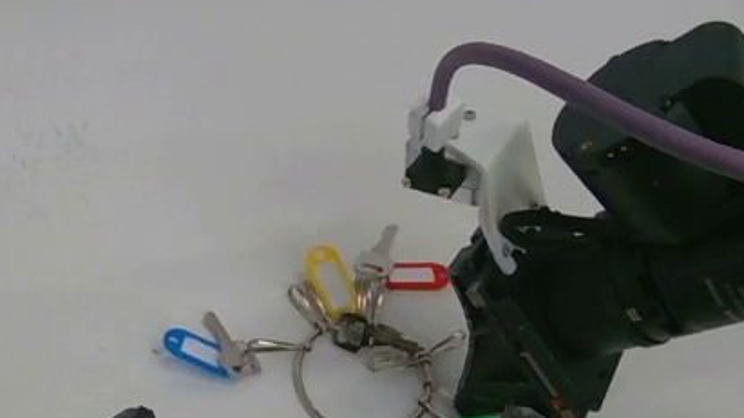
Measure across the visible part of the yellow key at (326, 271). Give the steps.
Actual size ≈ 5.0 cm
Edges: (312, 248), (350, 310)
Size in the image = √((350 - 312)² + (310 - 248)²) = 73 px
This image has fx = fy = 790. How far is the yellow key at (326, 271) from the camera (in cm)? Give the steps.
Distance from the camera = focal length · actual size / size in the image = 790 · 5.0 / 73 = 54.1 cm
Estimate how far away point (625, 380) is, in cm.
50.1
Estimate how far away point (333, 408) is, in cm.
46.1
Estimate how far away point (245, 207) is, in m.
0.545
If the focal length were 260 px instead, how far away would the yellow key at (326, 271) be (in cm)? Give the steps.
Distance from the camera = focal length · actual size / size in the image = 260 · 5.0 / 73 = 17.8 cm
